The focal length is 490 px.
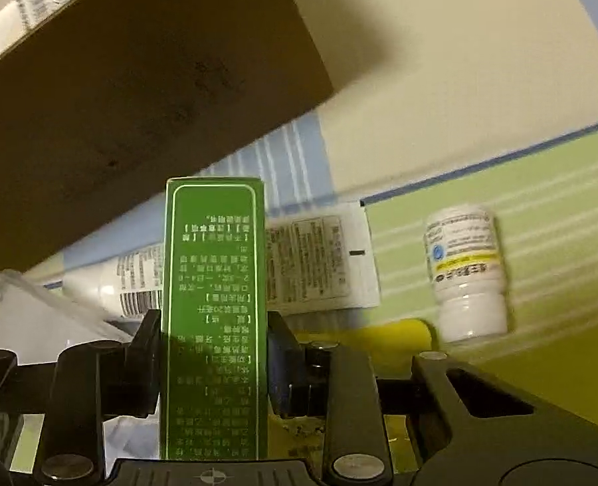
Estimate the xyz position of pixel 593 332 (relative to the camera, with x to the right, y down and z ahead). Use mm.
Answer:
(119, 37, 171)

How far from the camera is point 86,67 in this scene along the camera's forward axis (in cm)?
15.7

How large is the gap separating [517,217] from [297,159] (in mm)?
102

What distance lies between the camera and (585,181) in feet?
0.609

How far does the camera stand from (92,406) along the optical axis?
0.072 m

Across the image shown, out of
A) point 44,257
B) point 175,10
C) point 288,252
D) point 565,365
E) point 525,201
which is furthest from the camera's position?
point 44,257

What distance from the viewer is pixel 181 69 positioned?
0.177m

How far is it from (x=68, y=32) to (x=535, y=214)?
18.9 cm

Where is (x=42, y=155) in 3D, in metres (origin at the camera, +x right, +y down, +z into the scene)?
(-0.107, -0.036, 0.187)

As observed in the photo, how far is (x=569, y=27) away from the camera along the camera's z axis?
200mm

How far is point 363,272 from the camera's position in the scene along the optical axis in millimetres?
206

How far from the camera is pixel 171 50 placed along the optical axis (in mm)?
166

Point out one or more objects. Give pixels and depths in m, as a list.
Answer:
- open brown box [81,117]: 0.177 m
- green carton [215,276]: 0.134 m

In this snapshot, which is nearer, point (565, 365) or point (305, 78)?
point (565, 365)

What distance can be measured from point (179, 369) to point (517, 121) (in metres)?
0.171

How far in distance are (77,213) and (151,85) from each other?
3.58 inches

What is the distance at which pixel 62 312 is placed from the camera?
0.633 feet

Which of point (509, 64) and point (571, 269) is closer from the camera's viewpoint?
point (571, 269)
